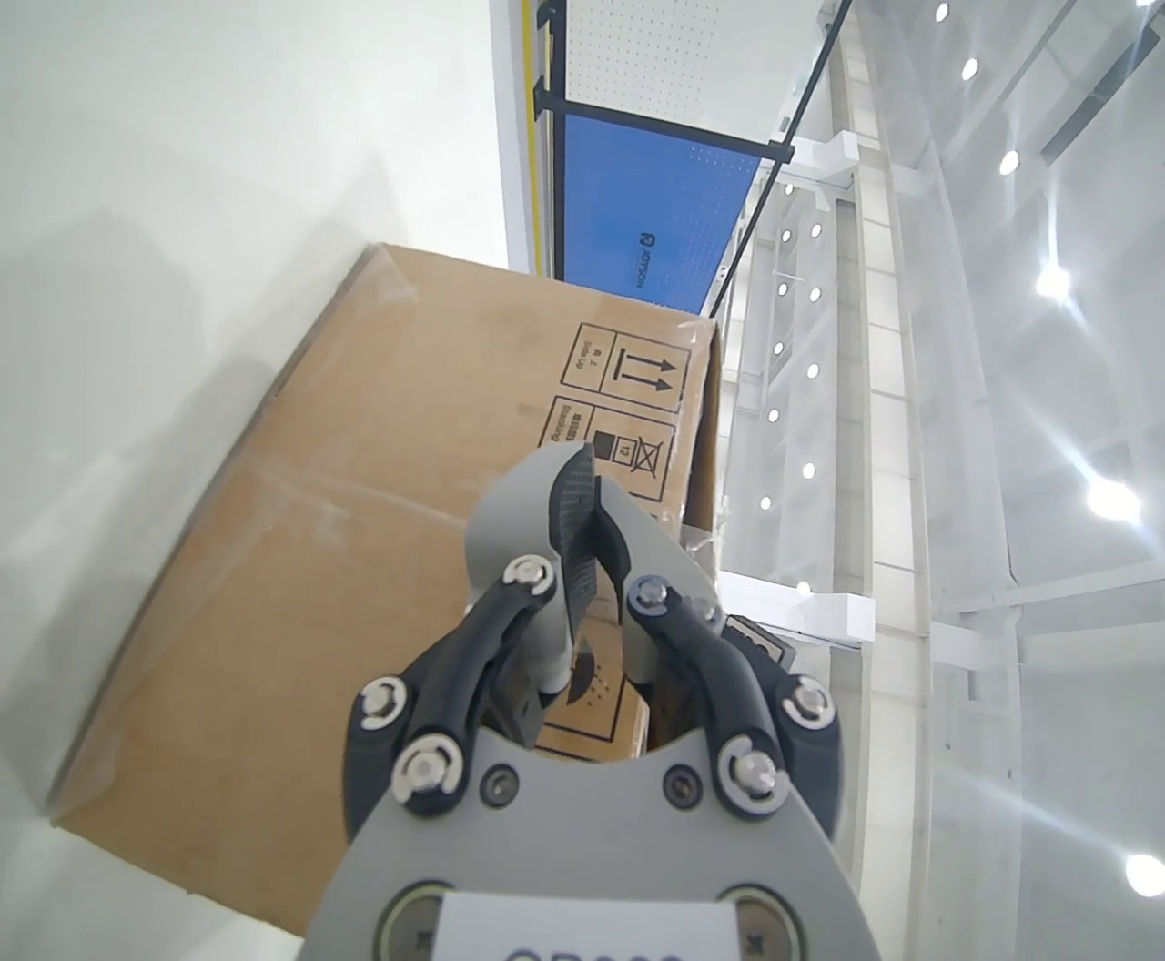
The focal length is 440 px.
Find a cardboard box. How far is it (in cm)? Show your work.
Location: (317, 565)
Opposite edges: (203, 895), (597, 293)
Apparent size = √((597 − 203)² + (895 − 293)²) = 719 px
Real size ≈ 23.4 cm
Distance from the camera = focal length × real size ÷ apparent size = 440 × 23.4 ÷ 719 = 14.3 cm
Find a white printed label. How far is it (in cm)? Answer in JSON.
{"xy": [479, 925], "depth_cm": 4.4}
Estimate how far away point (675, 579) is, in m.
0.095
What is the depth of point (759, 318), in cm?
607.9
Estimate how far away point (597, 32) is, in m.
1.649
